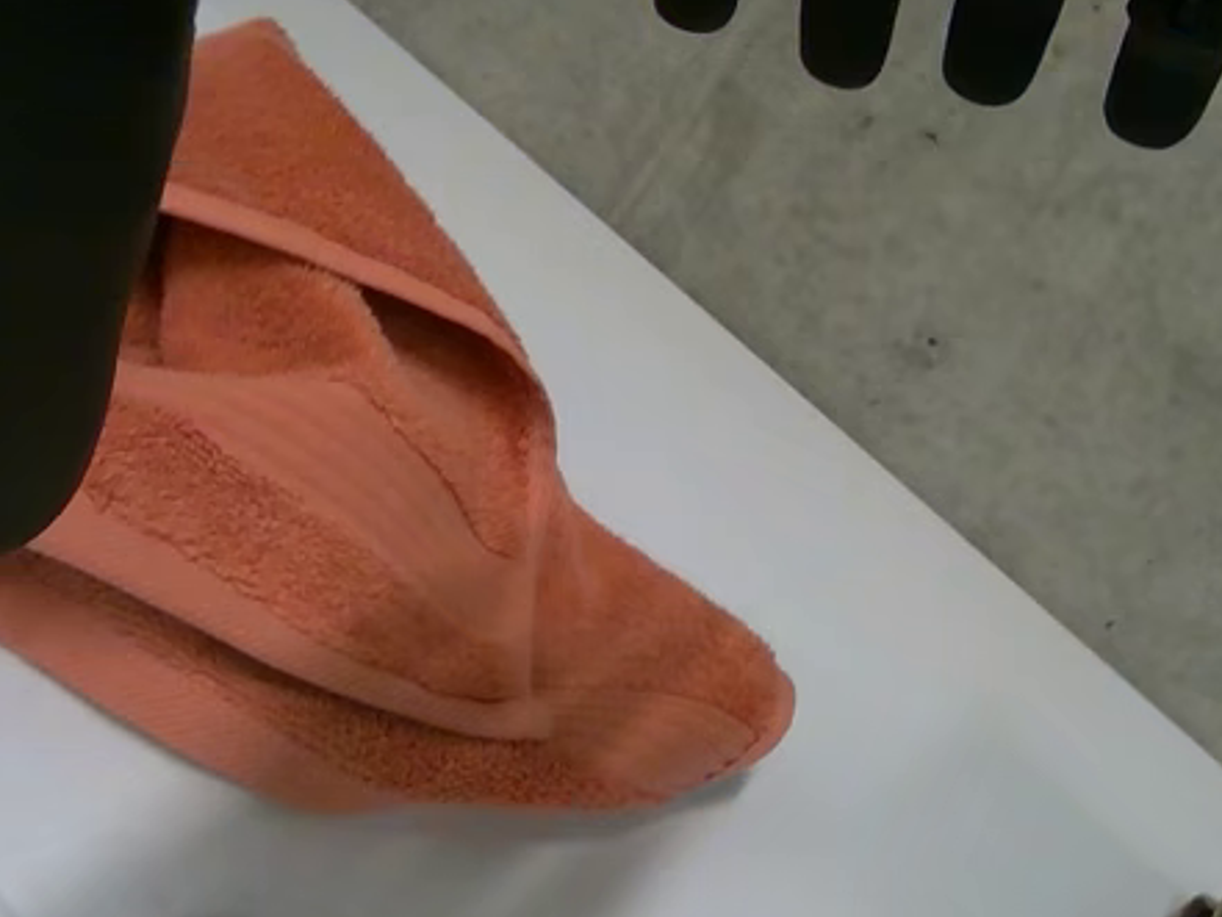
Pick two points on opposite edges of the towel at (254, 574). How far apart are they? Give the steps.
Actual size ≈ 15.0 cm
Opposite edges: (92, 700), (528, 363)
Apparent size = √((528 - 92)² + (700 - 363)²) = 551 px
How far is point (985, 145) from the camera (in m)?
0.612
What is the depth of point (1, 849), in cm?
21.1
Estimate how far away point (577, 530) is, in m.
0.339
